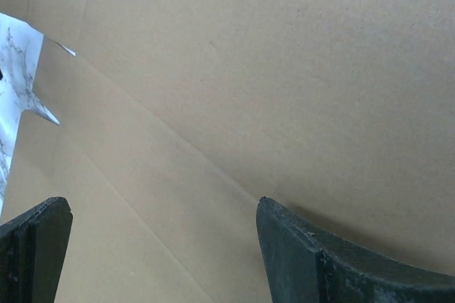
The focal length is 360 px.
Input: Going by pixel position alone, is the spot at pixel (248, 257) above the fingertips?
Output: no
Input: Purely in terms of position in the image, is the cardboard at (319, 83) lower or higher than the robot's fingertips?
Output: higher
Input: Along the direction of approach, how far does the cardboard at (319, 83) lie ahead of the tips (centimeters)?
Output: 3.4 cm
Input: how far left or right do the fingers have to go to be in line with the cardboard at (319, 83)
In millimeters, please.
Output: 63 mm right
